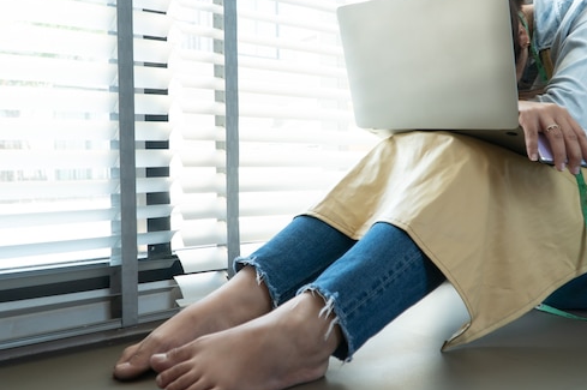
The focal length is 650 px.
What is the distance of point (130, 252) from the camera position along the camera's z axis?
1.26 meters

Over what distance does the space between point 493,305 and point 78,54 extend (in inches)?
34.4

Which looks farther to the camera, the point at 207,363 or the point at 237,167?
the point at 237,167

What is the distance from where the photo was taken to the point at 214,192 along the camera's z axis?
58.1 inches

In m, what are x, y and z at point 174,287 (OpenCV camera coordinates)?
(-0.26, 0.20, 1.41)

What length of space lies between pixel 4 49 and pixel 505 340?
40.3 inches

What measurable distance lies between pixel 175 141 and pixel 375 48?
55 centimetres

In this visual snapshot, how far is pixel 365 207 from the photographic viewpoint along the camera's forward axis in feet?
3.61

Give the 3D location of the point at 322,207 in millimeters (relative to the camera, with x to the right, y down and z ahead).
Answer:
(49, 20, 1099)

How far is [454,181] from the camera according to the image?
971 mm

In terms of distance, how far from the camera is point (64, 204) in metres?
1.29

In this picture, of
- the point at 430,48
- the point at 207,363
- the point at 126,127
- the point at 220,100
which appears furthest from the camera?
the point at 220,100

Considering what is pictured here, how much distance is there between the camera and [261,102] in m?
1.66

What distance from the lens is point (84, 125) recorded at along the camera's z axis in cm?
125

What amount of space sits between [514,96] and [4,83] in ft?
3.01

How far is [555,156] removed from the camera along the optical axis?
0.97 meters

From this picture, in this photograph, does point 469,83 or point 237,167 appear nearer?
point 469,83

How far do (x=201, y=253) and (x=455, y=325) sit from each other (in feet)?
1.85

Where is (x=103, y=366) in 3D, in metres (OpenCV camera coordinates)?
(-0.30, 0.27, 1.04)

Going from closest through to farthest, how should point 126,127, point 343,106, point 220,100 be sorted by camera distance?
point 126,127 < point 220,100 < point 343,106

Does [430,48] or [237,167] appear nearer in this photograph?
[430,48]

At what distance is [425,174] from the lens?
99cm

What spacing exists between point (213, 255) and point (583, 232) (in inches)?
30.2
